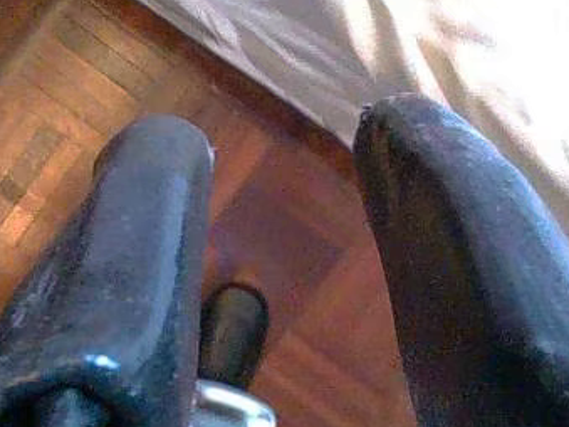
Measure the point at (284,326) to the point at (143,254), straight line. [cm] approx 64.6 centimetres
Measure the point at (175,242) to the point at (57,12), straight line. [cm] approx 66.3 centimetres
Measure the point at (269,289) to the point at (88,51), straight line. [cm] approx 30.0 centimetres
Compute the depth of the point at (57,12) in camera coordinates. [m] Maybe 0.661 metres.
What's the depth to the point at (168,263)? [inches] 2.5 inches, roughly.
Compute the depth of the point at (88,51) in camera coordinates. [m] 0.665 metres.
